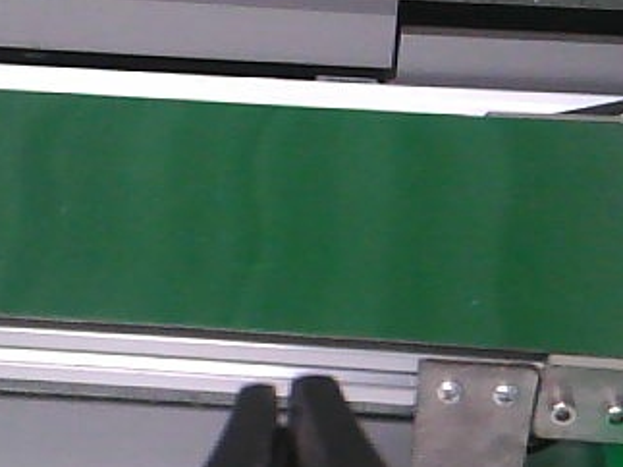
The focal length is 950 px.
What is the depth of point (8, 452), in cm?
32.8
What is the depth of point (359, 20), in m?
0.573
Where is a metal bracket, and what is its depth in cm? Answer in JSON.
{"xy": [473, 404], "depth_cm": 27.5}
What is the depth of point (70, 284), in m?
0.293
